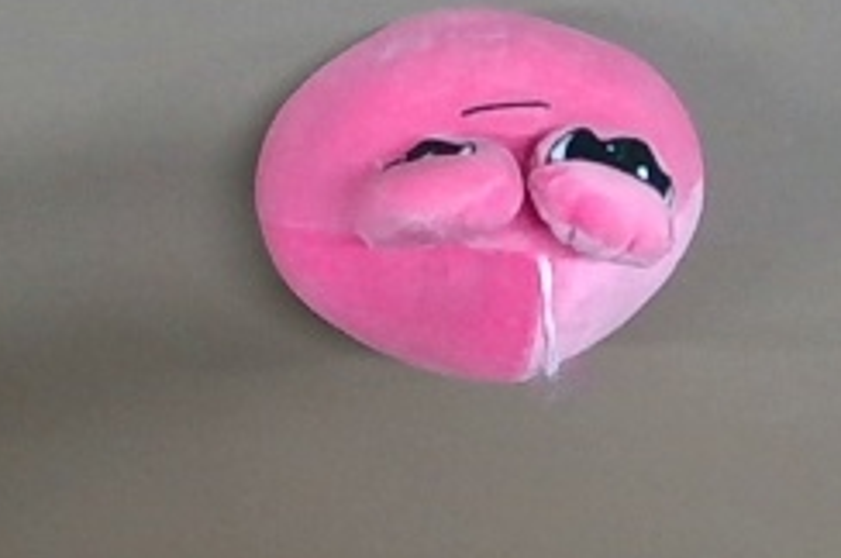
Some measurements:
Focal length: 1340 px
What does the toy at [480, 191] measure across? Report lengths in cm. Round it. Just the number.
17

